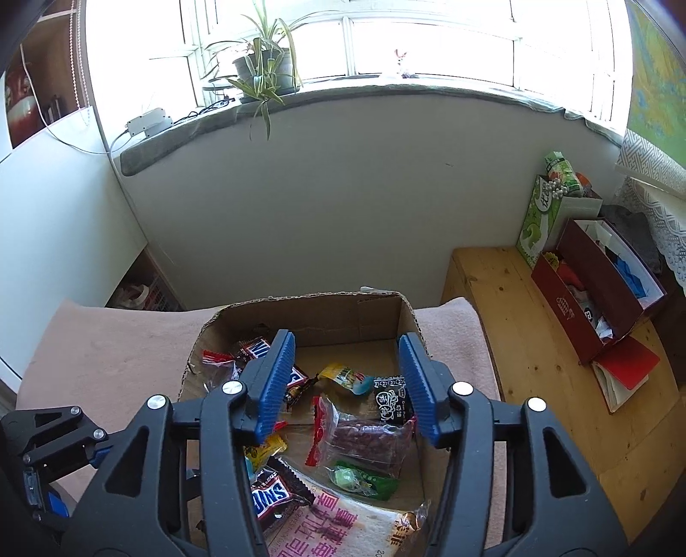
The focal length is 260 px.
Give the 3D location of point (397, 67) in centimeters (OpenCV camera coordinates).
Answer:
(23.7, -91.2, 91.5)

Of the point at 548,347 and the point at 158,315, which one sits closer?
the point at 158,315

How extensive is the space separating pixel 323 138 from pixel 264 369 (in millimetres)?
534

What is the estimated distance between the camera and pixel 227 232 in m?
0.679

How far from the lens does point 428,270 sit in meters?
0.770

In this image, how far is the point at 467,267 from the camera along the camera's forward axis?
655 millimetres

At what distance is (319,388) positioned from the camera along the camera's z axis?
0.208 metres

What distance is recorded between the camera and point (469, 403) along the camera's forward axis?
67 mm

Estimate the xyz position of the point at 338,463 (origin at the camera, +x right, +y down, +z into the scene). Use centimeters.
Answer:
(-0.4, 12.8, 14.0)

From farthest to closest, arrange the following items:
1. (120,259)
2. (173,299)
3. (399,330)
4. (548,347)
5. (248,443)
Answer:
(173,299) > (120,259) > (548,347) > (399,330) > (248,443)

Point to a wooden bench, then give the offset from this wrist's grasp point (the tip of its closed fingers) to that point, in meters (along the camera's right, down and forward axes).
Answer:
(528, 326), offset (0.423, 0.094, 0.365)

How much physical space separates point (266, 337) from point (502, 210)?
0.676 m

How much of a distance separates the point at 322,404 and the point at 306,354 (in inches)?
2.85

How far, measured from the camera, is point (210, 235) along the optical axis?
682mm

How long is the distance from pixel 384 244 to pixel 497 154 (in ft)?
1.263

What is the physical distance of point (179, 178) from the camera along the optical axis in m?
0.561

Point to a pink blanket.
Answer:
(107, 343)

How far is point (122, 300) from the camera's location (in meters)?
0.678

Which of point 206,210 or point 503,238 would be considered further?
point 503,238
